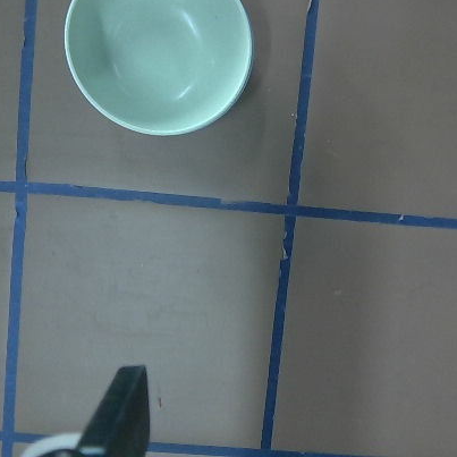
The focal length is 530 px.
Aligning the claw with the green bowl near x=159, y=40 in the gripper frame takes 4.1 inches to the left and 5.8 inches up.
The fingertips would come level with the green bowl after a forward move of 12.0 inches.
